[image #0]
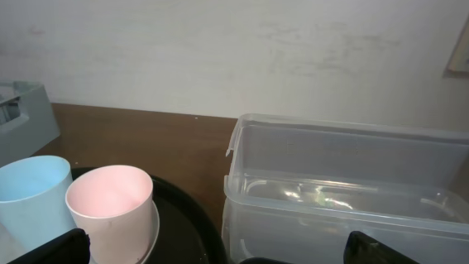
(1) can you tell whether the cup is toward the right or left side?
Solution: left
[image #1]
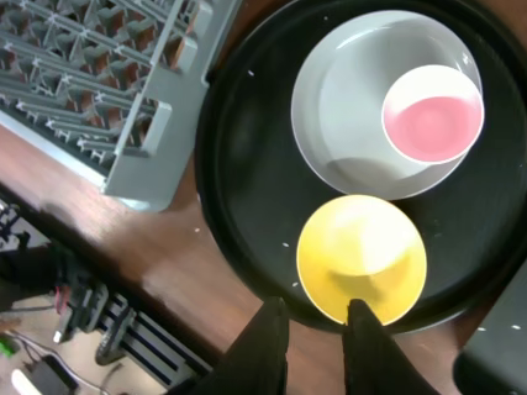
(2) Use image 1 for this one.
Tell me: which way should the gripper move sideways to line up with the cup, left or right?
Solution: right
